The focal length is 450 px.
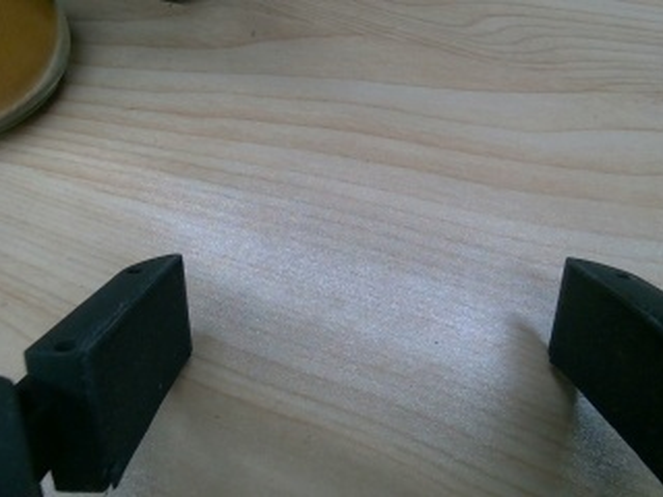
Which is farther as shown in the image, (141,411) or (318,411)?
(318,411)

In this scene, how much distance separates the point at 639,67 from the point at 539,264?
0.074m

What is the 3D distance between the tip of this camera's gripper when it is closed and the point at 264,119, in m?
0.048

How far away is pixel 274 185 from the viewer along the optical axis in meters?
0.104

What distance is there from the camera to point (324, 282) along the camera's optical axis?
0.092 m

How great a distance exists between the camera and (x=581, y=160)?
0.109 metres

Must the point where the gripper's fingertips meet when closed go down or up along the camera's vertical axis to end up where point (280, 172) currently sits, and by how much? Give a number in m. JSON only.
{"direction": "up", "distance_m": 0.026}

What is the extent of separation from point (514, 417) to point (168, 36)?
0.425 ft

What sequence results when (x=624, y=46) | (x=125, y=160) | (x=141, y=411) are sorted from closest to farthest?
(x=141, y=411) < (x=125, y=160) < (x=624, y=46)

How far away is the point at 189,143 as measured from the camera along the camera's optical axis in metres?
0.109

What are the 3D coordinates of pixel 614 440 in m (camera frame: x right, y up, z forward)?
(0.050, -0.034, 0.079)

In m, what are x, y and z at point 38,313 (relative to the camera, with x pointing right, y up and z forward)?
(-0.058, -0.013, 0.089)

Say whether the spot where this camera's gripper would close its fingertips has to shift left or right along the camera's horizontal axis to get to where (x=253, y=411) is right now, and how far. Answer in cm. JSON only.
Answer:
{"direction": "left", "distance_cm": 2.2}

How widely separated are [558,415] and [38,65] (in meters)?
0.139

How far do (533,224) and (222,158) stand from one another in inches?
2.88

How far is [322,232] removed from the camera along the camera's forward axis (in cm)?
9.8

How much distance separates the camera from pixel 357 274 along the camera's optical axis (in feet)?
0.306

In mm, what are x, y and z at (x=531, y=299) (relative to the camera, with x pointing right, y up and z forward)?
(41, -10, 91)

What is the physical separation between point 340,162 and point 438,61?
4.5 cm

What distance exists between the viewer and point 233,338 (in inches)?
3.40

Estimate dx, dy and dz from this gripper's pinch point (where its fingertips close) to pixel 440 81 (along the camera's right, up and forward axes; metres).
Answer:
(0.021, 0.053, 0.008)

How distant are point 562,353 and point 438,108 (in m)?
0.067

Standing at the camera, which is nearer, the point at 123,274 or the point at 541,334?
the point at 123,274

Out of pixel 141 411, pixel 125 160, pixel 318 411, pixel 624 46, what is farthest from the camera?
pixel 624 46

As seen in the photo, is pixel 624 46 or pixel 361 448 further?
pixel 624 46

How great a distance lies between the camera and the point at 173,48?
0.411 ft

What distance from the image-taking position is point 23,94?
0.354ft
